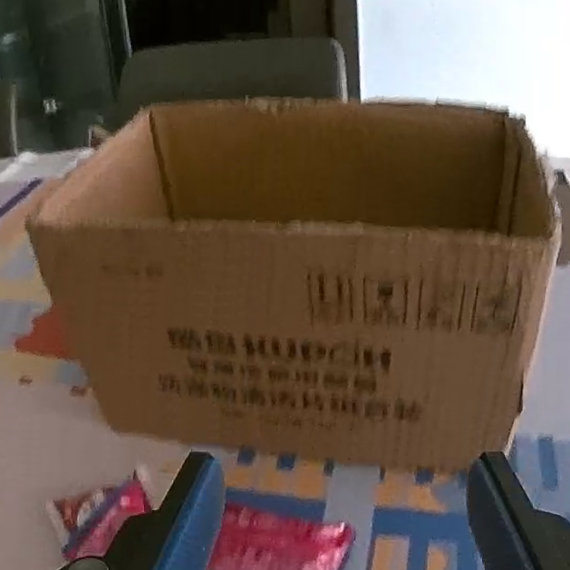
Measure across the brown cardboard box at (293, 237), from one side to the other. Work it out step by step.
Real size ≈ 20.4 cm
Opposite edges: (280, 454), (302, 99)
Apparent size = √((302 − 280)² + (454 − 99)²) = 356 px
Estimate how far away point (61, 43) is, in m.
1.510
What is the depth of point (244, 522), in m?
0.253
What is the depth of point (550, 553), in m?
0.079
